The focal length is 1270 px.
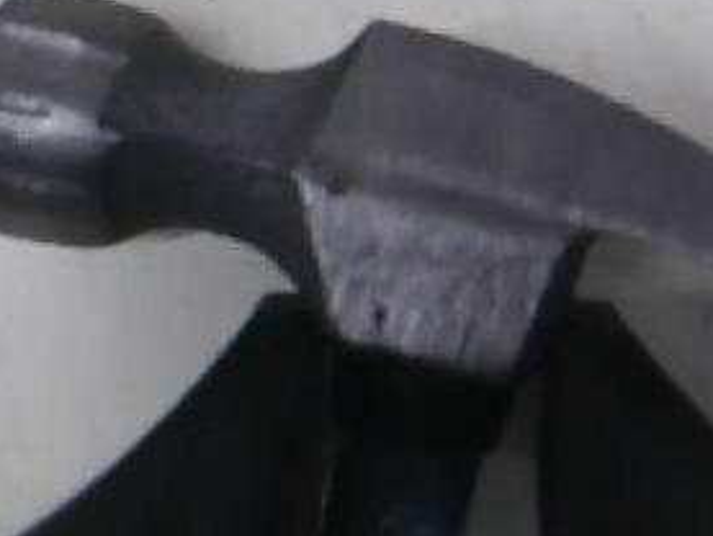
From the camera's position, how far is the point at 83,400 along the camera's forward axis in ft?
0.43

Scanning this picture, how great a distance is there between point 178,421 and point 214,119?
0.03 meters

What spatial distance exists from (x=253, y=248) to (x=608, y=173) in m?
0.03

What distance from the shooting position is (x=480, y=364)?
10.9cm

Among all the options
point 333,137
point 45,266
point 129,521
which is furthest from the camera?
point 45,266

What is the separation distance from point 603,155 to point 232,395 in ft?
0.13

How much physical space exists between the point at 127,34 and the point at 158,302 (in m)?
0.03

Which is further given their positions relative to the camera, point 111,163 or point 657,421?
point 111,163

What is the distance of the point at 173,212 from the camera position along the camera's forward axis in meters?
0.12

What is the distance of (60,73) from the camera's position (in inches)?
4.61

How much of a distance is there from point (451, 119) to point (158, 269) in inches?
1.41

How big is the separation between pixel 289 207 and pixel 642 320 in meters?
0.04

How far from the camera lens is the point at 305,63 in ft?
0.41

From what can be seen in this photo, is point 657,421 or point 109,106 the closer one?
point 657,421

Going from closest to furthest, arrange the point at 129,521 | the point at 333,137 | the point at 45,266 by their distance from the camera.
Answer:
the point at 129,521 → the point at 333,137 → the point at 45,266

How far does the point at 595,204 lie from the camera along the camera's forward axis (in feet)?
0.35

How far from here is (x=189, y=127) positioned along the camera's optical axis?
0.11 m

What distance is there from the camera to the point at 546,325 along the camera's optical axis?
109 mm

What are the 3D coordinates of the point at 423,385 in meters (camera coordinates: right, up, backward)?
(0.006, -0.010, -0.110)

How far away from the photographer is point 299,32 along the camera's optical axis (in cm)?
12.4

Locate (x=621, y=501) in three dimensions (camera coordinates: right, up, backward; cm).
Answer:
(1.8, -1.5, -8.8)

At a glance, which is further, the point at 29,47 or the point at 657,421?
the point at 29,47

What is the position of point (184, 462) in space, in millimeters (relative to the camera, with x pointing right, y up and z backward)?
(-11, -13, -88)
